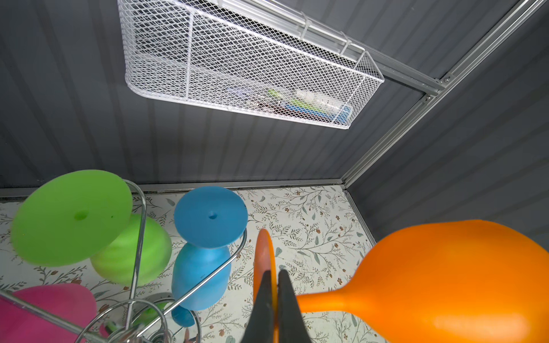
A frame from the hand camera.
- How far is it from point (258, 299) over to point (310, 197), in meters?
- approximately 0.681 m
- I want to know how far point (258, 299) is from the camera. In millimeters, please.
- approximately 75 mm
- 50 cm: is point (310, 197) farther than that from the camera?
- yes
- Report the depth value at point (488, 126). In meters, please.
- approximately 0.509 m
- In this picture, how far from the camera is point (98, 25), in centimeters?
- approximately 27.5 cm
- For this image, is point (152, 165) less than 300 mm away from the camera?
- no
